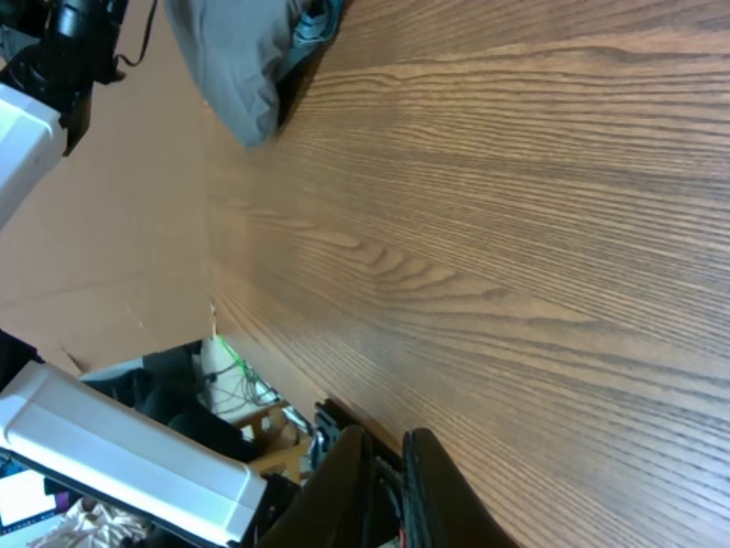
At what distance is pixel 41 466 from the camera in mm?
340

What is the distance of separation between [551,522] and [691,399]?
5.81 inches

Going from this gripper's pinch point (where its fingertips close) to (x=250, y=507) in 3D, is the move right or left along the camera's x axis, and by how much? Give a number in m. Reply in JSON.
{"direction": "left", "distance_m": 0.092}

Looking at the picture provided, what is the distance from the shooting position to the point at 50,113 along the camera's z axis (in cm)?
41.3

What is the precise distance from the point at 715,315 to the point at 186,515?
0.366 metres

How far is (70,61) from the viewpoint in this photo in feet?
1.391

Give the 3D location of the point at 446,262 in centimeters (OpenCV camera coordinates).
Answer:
(6.7, -0.9, 39.9)

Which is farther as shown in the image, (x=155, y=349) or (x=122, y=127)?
(x=155, y=349)

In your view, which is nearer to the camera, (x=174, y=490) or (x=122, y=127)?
(x=174, y=490)

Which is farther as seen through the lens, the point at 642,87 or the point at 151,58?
the point at 151,58

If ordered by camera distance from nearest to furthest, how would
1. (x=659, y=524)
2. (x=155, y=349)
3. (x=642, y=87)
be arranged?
(x=642, y=87), (x=659, y=524), (x=155, y=349)

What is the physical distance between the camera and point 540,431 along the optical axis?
343mm

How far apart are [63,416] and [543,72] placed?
1.290 feet

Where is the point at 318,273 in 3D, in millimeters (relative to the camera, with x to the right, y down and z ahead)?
(-53, -1, 573)

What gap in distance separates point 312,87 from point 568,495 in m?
0.450

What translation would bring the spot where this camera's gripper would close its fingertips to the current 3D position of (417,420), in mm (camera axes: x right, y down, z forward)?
(46, 102, 363)

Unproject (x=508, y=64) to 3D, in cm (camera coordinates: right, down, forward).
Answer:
(9.7, -14.0, 32.5)

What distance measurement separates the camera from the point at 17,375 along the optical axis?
0.337m

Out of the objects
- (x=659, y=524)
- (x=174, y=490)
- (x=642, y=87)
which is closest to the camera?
(x=642, y=87)

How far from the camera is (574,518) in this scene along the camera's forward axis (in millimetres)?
330

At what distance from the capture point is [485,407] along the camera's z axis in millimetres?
383

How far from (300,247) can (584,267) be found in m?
0.370

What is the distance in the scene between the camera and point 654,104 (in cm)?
25.4

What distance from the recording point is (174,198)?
0.848 metres

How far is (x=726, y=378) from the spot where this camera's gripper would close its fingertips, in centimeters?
23.4

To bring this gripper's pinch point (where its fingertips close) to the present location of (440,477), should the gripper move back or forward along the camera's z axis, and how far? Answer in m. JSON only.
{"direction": "back", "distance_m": 0.025}

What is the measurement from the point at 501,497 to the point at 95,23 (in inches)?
21.15
